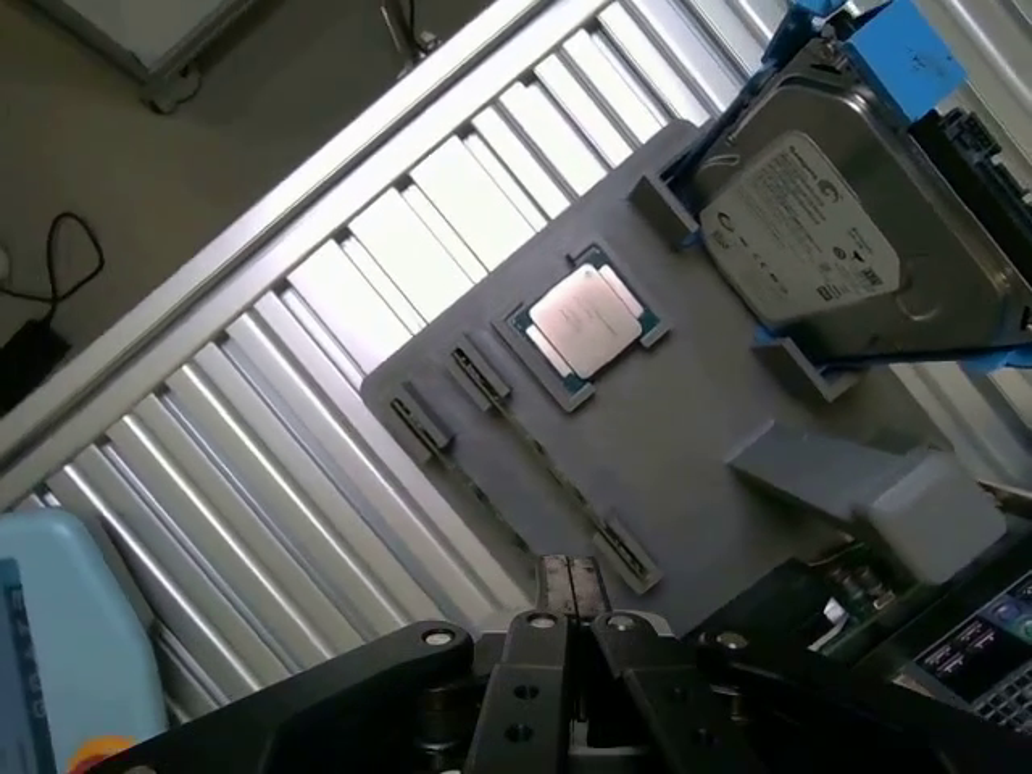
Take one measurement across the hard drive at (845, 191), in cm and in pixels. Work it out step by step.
Physical size ≈ 10.1 cm
Opposite edges: (761, 86), (973, 352)
Apparent size = √((973 − 761)² + (352 − 86)²) = 340 px
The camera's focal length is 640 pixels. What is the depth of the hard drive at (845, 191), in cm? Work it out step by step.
Distance from the camera = focal length × physical size ÷ apparent size = 640 × 10.1 ÷ 340 = 19.0 cm
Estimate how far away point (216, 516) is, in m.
0.321
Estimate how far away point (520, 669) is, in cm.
9.1
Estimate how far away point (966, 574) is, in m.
0.300
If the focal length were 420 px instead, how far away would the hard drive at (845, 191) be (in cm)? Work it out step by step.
Distance from the camera = focal length × physical size ÷ apparent size = 420 × 10.1 ÷ 340 = 12.5 cm
